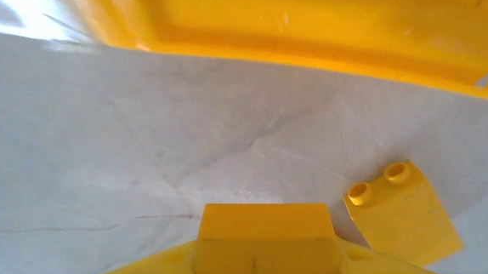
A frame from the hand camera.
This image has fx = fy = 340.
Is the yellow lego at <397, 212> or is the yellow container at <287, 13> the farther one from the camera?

the yellow lego

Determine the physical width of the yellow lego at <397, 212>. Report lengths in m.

0.031 meters

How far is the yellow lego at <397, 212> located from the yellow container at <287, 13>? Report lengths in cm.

8.8 centimeters

